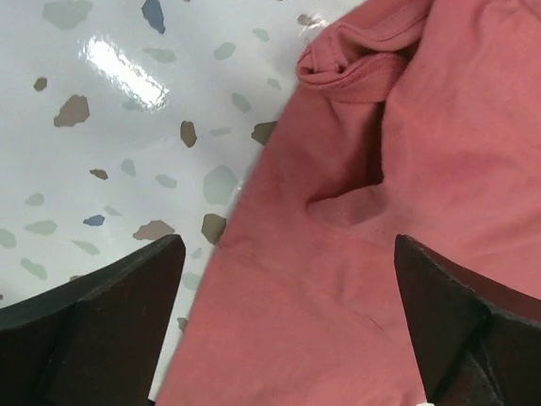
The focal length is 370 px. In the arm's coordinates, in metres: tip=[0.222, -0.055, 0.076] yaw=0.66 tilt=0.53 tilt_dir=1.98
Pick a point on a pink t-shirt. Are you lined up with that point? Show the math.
Pink t-shirt: at (476, 161)
Where the gripper would land: (275, 189)
Error right in the image ≈ 0.120 m
Error up in the image ≈ 0.013 m
Image right, in the arm's axes = (cos(yaw), sin(yaw)) = (cos(0.66), sin(0.66)) = (0.790, 0.613)
Image up, in the arm's axes = (-sin(yaw), cos(yaw)) = (-0.613, 0.790)
Move = error right × image right + error up × image up = 0.120 × (0.790, 0.613) + 0.013 × (-0.613, 0.790) = (0.087, 0.084) m
New position = tip + move = (0.222, -0.055) + (0.087, 0.084) = (0.309, 0.029) m
Distance to move = √(0.087² + 0.084²) = 0.121 m
Lined up (within 0.02 m)? 0.121 ≥ 0.02, so no
